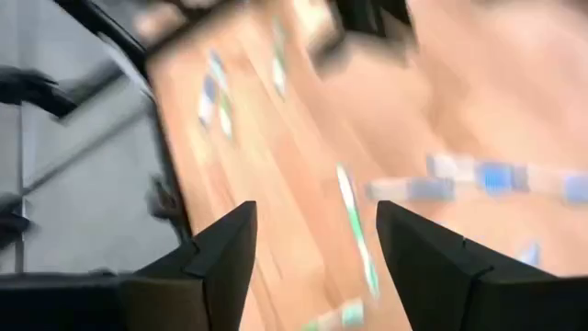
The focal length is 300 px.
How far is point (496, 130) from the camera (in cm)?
41.3
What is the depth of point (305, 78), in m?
0.566
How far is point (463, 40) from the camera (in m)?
0.480
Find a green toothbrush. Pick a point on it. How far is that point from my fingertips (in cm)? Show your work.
Where the fingertips would meet: at (321, 213), depth ≈ 10.9 cm
Green toothbrush: at (345, 188), depth ≈ 45.8 cm
Forward = object depth − fingertip depth = 45.8 − 10.9 = 34.9 cm
Right of the fingertips ≈ 7.2 cm
Down from the fingertips ≈ 2.0 cm
Straight-line distance = √(forward² + right² + down²) = √(34.9² + 7.2² + 2.0²) = 35.7 cm
